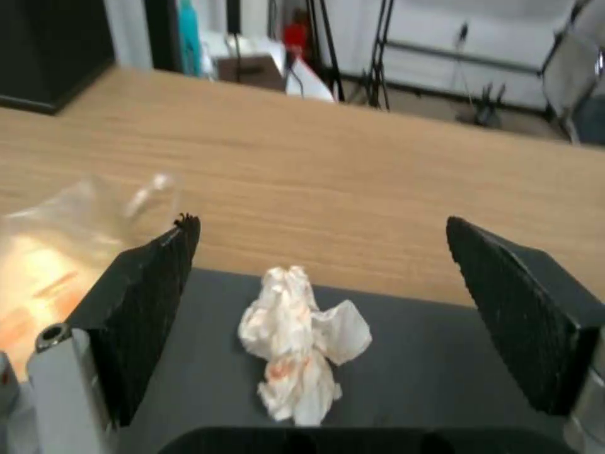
How far does the crumpled white tissue located at [303, 343] lie from the point of view of this shot? about 15.5 centimetres
Which is farther from the spot the photo was taken from, the point at [505, 282] or the point at [493, 397]? the point at [493, 397]
Identify the one closer to the camera: the point at [353, 167] or the point at [484, 137]. the point at [353, 167]
Which is further into the scene, the point at [224, 387] or the point at [571, 198]? the point at [571, 198]
Is the point at [245, 205] less than 50 centimetres out from the lens? Write 1 for yes and 0 for no. 1
